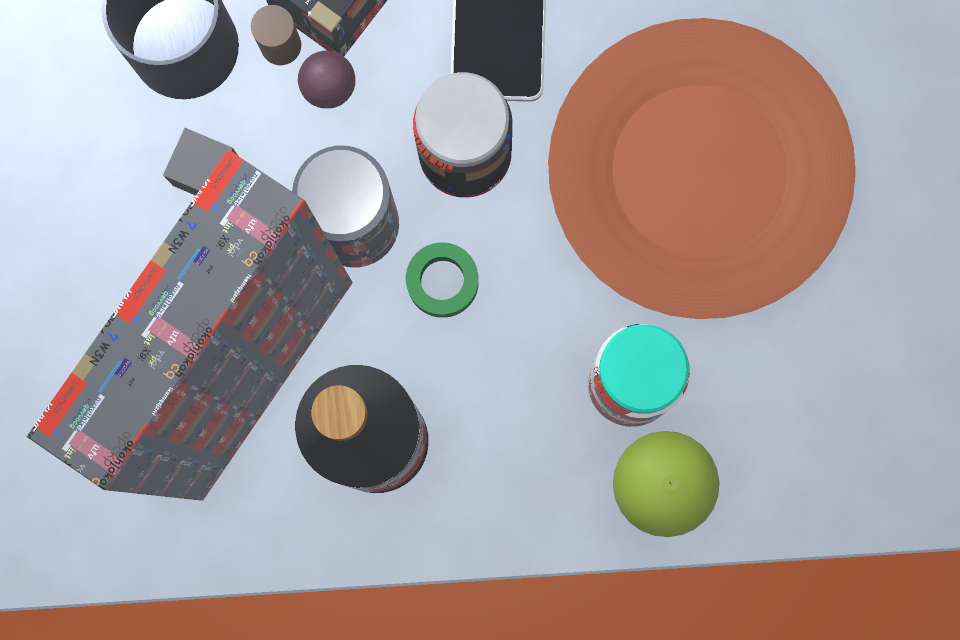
If I drew a straight line from the cylinder at 276,35 to the cube at 194,161, how long would it be? Roughly is fine. Don't use digits.
=> Eleven centimetres
From the camera, how far is the cube at 194,161? Roughly is fine. Don't use digits.
=> One hundred twenty-two centimetres
I want to know how far the cylinder at 276,35 is from the camera. Roughly is fine. Don't use digits.
=> One hundred twenty-two centimetres
Would you say the jar at 638,375 lies more than 200 centimetres from where the camera is?
=> No
What's the depth of the can at 350,203 in this frame? Roughly is fine. Don't use digits.
=> One hundred thirteen centimetres
the depth at the surface at 682,117? Roughly is fine. Don't use digits.
=> One hundred twenty-six centimetres
